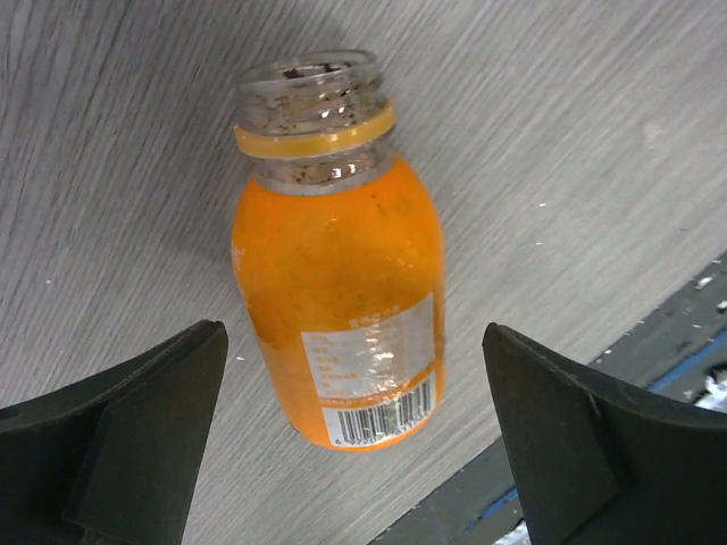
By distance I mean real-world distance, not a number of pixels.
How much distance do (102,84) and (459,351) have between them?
182 mm

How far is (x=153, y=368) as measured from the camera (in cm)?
10.1

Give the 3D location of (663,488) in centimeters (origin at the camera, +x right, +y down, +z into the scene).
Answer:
(4.3, 3.0, 6.3)

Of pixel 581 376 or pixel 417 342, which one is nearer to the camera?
pixel 581 376

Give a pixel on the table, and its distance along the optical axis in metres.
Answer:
[591, 136], 0.167 metres

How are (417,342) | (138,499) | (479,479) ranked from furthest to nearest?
1. (479,479)
2. (417,342)
3. (138,499)

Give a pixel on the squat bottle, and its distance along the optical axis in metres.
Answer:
(339, 295), 0.110 metres

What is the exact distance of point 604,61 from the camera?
0.495 feet

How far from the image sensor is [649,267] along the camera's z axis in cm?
21.4

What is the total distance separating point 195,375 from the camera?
121mm

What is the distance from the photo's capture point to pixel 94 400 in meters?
0.080

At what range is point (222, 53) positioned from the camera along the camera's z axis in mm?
128

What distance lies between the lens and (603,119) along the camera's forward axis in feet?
0.536

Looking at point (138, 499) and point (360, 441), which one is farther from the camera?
point (360, 441)

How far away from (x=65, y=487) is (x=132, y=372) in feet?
0.101

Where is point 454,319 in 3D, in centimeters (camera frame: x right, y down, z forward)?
(4.2, 2.1, 20.9)

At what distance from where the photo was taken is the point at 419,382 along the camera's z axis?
136 mm

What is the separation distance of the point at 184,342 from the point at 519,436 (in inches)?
3.69

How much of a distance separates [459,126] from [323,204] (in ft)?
0.240
